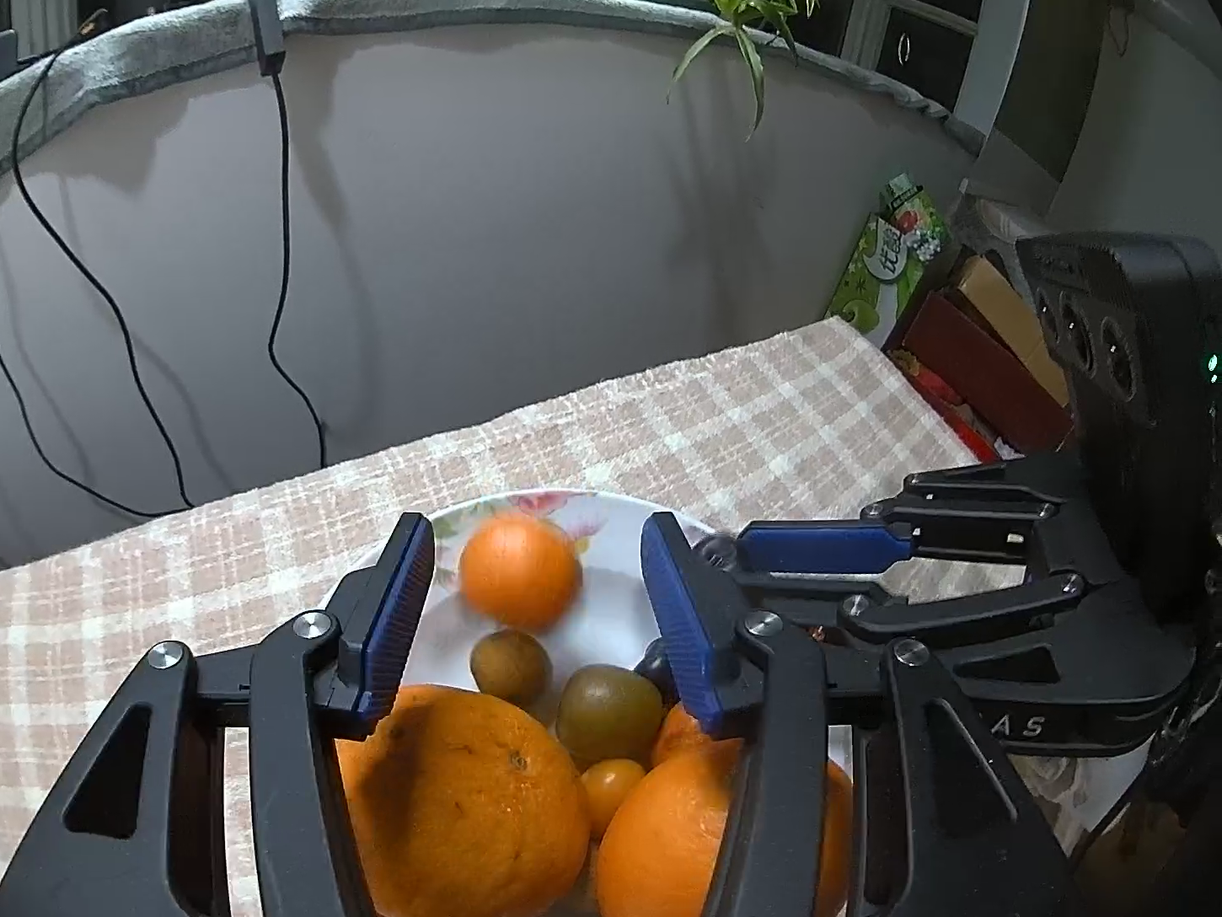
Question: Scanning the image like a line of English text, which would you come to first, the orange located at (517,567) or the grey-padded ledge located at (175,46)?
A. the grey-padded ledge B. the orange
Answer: A. the grey-padded ledge

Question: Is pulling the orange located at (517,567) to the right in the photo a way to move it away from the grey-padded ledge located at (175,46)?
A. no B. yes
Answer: B. yes

